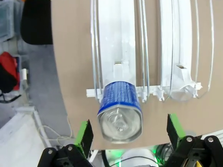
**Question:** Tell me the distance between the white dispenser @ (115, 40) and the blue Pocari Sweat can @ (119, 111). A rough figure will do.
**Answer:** 151mm

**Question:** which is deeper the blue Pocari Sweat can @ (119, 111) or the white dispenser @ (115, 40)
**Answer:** the white dispenser

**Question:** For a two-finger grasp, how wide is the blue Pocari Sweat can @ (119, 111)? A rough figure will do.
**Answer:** 46mm

